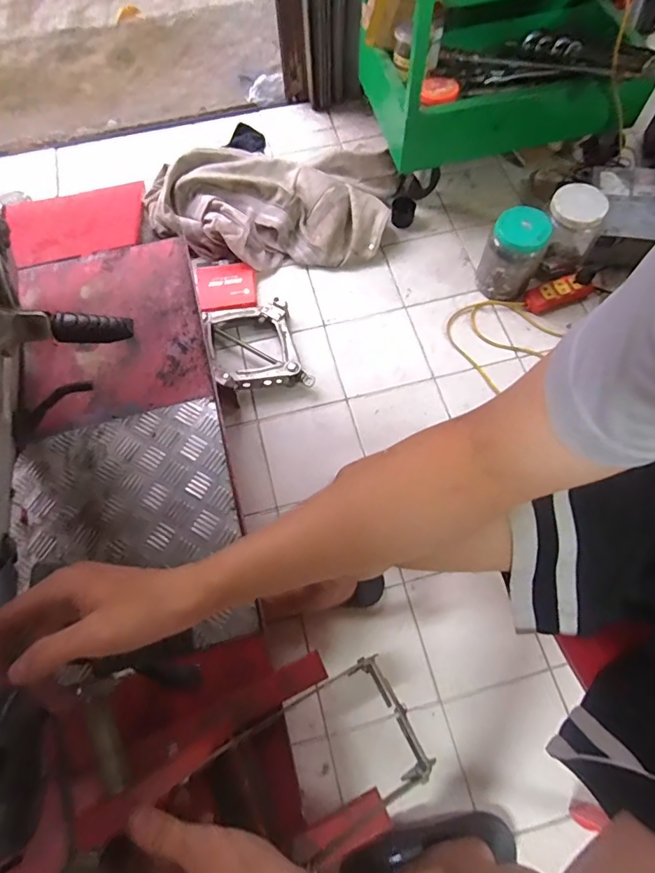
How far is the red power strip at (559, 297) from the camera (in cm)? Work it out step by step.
Edge pixels: (524, 306), (592, 283)
Real size ≈ 16.8 cm
Size in pixels = √((592 - 524)² + (306 - 283)²) = 72 px
Focal length ≈ 470 px
Distance = focal length × real size / size in pixels = 470 × 16.8 / 72 = 109.7 cm
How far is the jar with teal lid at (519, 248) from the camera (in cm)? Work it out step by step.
Edge pixels: (532, 206), (493, 299)
Real size ≈ 22.4 cm
Size in pixels = √((532 - 493)² + (299 - 206)²) = 101 px
Distance = focal length × real size / size in pixels = 470 × 22.4 / 101 = 104.2 cm
